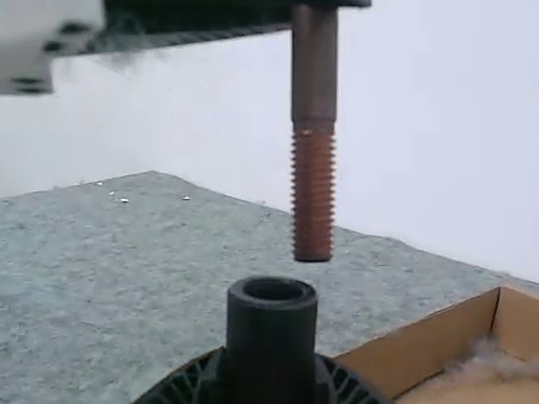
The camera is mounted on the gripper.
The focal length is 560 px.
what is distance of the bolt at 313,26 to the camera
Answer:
about 10.6 cm
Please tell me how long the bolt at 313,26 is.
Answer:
about 4.8 cm
